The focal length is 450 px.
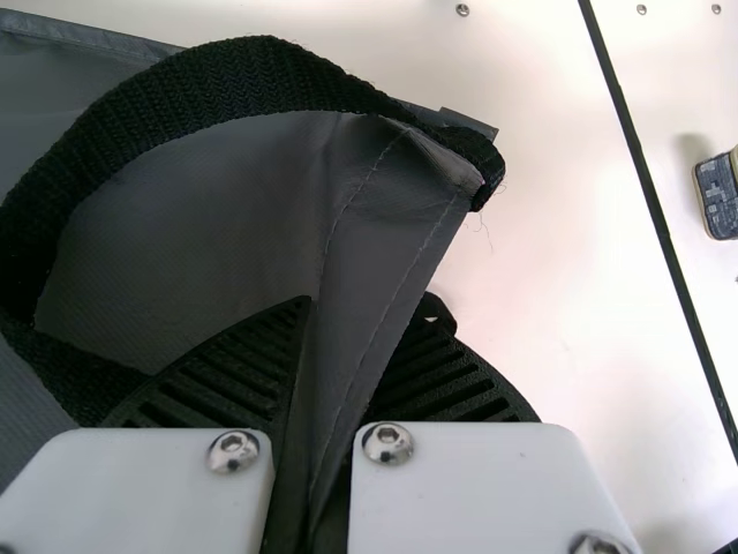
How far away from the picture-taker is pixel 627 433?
1.224ft

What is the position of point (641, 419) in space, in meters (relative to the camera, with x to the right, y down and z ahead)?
(0.233, 0.128, 0.380)

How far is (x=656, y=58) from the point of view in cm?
50.2

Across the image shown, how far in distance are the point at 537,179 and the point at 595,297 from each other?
0.391 feet

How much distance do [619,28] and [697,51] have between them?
113 mm

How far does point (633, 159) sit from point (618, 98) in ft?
0.234

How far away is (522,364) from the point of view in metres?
0.366

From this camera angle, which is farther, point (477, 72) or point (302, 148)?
point (477, 72)

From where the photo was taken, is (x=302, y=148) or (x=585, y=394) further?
(x=585, y=394)

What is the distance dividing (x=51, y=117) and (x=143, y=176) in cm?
6.7

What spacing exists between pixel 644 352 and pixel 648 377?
0.022m

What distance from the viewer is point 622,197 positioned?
17.38 inches

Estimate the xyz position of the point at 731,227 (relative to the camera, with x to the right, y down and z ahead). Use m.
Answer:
(0.360, -0.042, 0.442)

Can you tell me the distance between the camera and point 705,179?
46.8 centimetres

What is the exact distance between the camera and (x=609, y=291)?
0.406m

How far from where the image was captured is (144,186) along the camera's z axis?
0.237 m

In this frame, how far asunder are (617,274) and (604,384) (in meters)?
0.104

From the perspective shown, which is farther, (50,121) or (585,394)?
(585,394)

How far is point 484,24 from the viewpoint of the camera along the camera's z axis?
17.45 inches

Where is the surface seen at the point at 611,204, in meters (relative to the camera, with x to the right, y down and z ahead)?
(0.236, -0.063, 0.435)

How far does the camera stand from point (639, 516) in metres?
0.359
